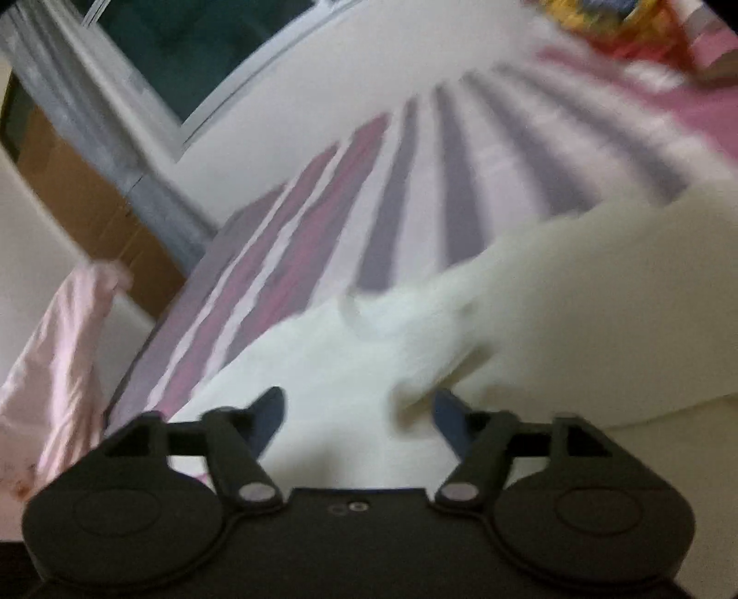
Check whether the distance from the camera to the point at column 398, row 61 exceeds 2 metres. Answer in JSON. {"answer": false}
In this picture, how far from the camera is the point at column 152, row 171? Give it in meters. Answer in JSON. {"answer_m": 1.209}
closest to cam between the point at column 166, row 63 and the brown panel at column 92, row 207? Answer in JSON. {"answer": "point at column 166, row 63"}
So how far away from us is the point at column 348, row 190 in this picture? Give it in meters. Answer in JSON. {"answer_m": 0.630}
